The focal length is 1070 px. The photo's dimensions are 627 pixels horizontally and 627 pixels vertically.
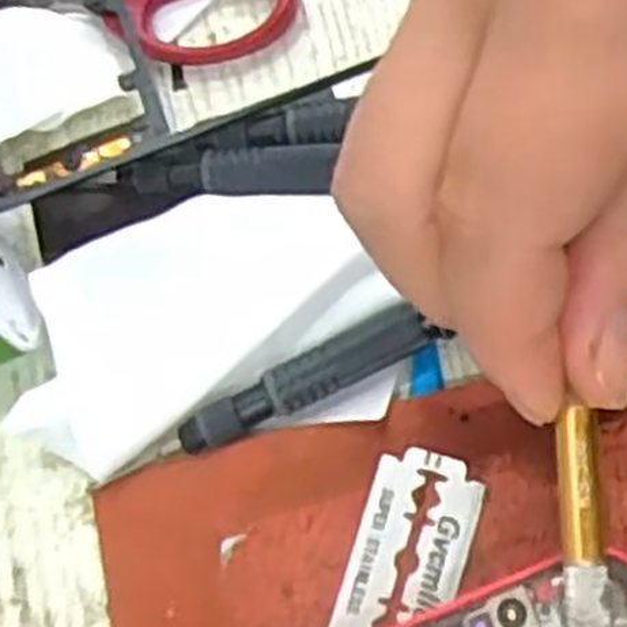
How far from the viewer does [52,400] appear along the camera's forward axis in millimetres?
263

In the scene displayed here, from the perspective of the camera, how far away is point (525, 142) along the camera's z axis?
0.521ft

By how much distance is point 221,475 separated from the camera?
0.835 ft

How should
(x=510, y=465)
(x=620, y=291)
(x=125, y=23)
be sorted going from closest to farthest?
(x=620, y=291) → (x=510, y=465) → (x=125, y=23)

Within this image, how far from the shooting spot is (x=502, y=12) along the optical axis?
0.522 feet

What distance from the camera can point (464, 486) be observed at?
21.4 cm

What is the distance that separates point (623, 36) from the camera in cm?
14.9

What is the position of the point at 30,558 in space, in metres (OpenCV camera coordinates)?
(-0.066, 0.057, 0.267)

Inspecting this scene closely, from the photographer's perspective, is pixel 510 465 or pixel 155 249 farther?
pixel 155 249

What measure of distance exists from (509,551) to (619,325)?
0.05m

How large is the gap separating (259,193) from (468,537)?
106 mm

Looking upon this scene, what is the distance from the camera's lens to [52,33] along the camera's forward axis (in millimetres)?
297

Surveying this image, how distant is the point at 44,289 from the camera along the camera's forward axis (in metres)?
0.27

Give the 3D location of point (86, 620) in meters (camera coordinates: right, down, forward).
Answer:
(-0.051, 0.070, 0.259)

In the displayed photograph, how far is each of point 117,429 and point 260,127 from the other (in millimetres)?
82

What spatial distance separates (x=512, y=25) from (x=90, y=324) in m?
0.15

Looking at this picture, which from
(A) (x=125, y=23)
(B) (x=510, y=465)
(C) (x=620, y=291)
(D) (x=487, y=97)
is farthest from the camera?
(A) (x=125, y=23)

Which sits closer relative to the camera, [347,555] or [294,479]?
[347,555]

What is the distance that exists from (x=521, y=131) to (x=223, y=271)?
122mm

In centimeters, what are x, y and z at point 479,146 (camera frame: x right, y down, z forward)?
(2.6, -2.6, 16.6)

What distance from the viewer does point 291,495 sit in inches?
9.87

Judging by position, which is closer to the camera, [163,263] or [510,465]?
[510,465]

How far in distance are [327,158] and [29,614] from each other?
12.8 centimetres
